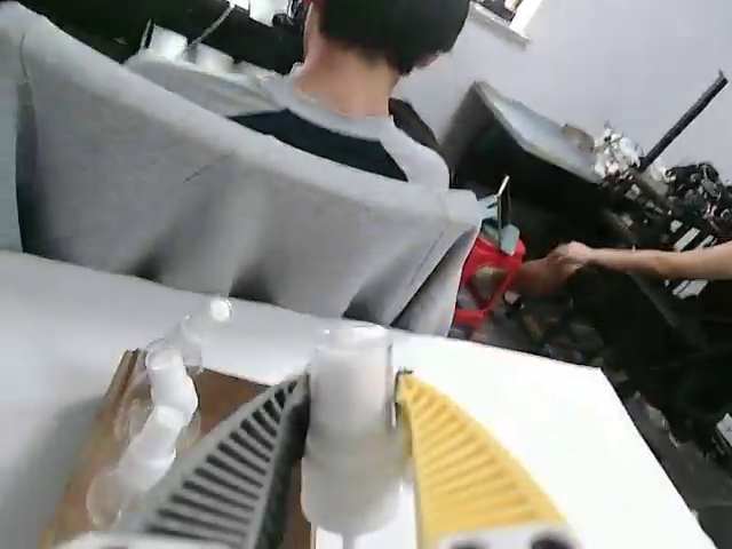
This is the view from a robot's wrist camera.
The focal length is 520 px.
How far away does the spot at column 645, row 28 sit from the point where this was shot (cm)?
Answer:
About 223.6 cm
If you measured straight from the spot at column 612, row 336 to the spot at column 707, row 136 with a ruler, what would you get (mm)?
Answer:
About 1517 mm
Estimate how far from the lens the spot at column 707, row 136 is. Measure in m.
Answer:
About 2.496 m
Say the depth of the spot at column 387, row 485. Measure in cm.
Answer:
About 11.8 cm
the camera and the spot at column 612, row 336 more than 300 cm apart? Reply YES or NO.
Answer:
NO
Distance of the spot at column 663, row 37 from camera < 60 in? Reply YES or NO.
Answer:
NO
